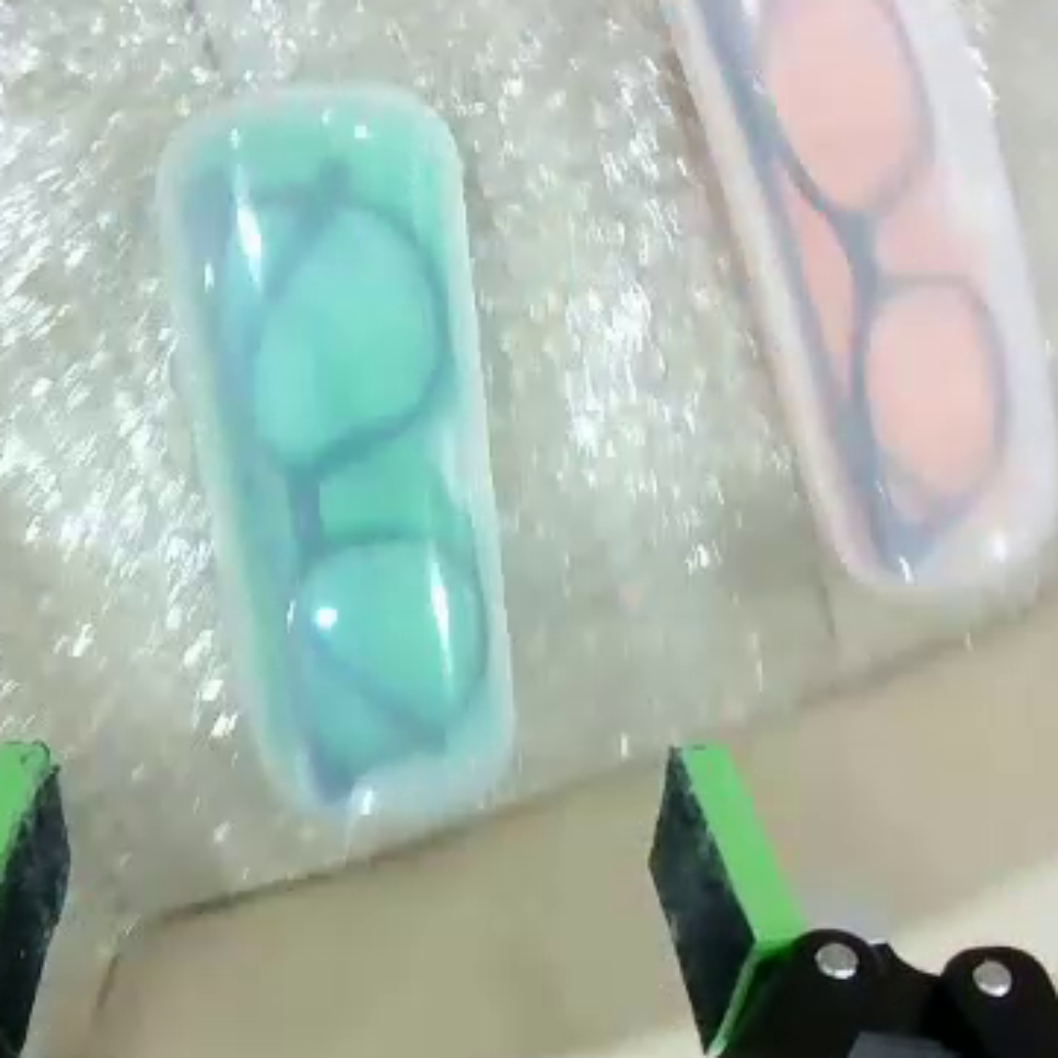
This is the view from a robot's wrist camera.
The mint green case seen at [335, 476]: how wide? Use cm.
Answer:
Best guess: 6.1 cm.
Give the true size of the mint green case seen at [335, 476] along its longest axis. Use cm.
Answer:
I'd say 16.5 cm.
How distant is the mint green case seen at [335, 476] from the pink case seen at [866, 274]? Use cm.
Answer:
About 12.0 cm apart.
